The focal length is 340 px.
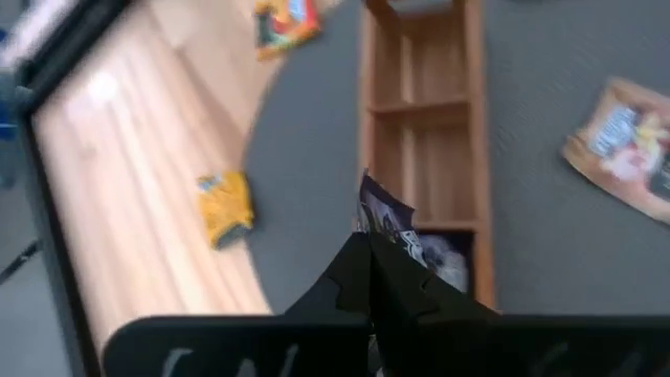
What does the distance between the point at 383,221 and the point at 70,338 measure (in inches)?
16.40

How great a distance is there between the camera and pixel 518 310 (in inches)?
8.62

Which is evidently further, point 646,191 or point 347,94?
point 347,94

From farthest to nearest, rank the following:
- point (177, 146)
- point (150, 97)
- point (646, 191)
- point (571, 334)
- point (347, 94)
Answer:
point (150, 97)
point (177, 146)
point (347, 94)
point (646, 191)
point (571, 334)

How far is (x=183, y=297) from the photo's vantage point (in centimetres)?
33.0

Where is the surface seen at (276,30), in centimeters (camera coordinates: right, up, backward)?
(-6.0, 15.7, -33.0)

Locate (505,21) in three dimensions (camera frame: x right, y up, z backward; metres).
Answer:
(0.125, 0.127, -0.251)

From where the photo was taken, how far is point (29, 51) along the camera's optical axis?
491 millimetres

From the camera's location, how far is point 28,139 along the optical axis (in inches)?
18.50

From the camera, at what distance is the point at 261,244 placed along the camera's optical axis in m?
0.302

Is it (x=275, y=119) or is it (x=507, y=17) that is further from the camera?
(x=275, y=119)

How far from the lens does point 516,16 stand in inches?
9.79

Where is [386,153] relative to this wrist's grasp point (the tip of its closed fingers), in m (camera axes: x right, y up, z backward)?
(0.025, 0.046, -0.131)

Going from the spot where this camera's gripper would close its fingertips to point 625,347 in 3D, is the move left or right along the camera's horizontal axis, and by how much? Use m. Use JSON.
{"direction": "right", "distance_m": 0.020}

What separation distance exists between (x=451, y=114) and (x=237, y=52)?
0.793 feet

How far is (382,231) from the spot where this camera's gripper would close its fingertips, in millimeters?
9

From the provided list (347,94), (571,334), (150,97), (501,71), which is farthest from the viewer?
(150,97)

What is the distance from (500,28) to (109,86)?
45.5cm

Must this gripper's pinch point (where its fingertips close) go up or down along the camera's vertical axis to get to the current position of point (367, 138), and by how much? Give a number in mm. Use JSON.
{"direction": "up", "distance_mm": 54}

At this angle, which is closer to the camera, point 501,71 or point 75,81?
point 501,71

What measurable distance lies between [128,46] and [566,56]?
1.577ft

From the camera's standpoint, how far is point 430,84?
260 mm

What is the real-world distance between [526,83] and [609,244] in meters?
0.119

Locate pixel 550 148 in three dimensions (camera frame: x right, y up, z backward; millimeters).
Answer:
(143, 29, -226)

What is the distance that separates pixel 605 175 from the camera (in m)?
0.207

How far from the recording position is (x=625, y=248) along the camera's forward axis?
0.202m

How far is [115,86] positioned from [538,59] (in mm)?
468
